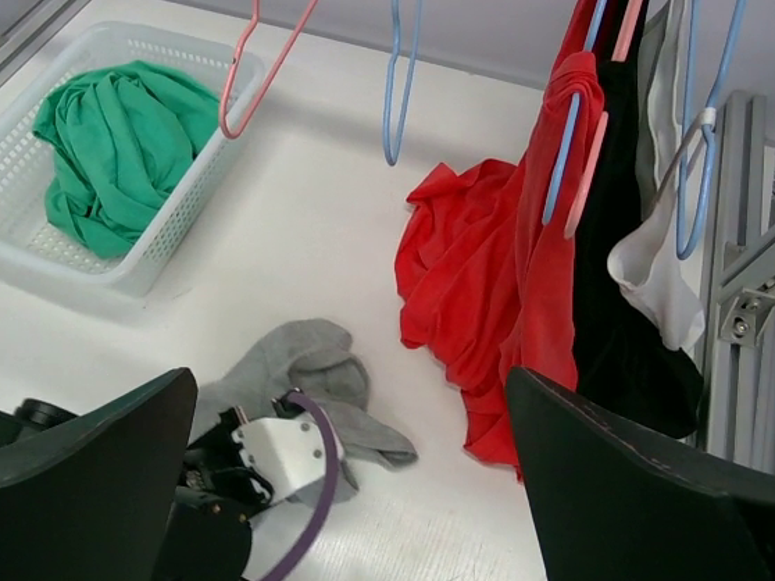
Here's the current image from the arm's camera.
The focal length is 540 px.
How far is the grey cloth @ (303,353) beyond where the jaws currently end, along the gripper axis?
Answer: 21.3 cm
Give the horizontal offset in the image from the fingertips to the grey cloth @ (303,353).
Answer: Left 4.5 cm
